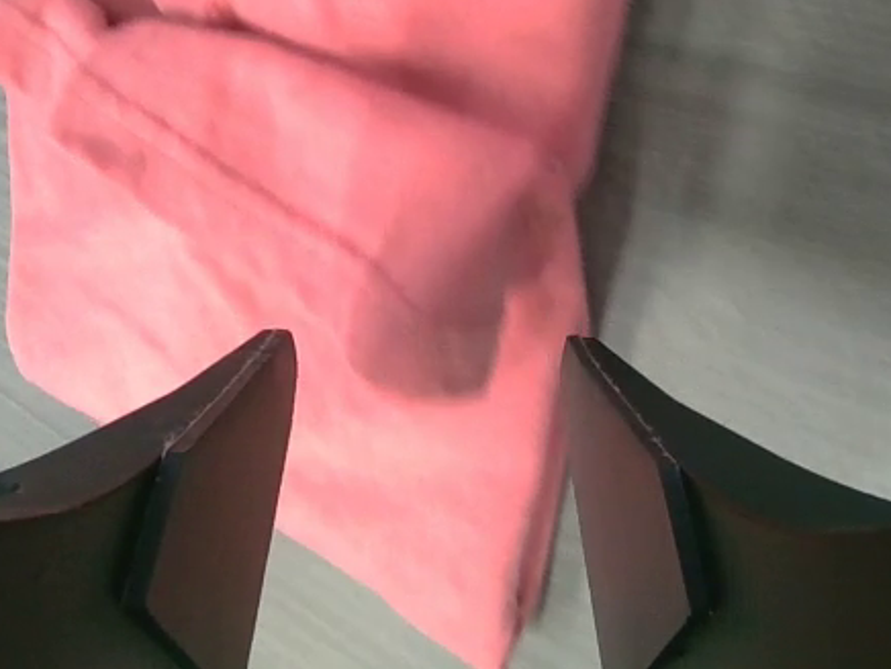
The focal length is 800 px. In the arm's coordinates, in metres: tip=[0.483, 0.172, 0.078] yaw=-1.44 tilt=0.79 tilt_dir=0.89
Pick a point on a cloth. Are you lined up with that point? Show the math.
Cloth: pixel (297, 31)
Going straight down, the gripper lands at: (483, 314)
Offset right in the image: about -0.062 m
Offset up in the image: about 0.053 m
Image right, in the arm's axes = (cos(yaw), sin(yaw)) = (cos(-1.44), sin(-1.44)) = (0.130, -0.991)
Image up, in the arm's axes = (-sin(yaw), cos(yaw)) = (0.991, 0.130)
Move = offset right * image right + offset up * image up = -0.062 * (0.130, -0.991) + 0.053 * (0.991, 0.130) = (0.044, 0.068) m
Target = tip + move = (0.483, 0.172) + (0.044, 0.068) = (0.527, 0.240) m
Length of the move = sqrt(0.044^2 + 0.068^2) = 0.081 m
Lined up (within 0.02 m)? 0.081 >= 0.02, so no
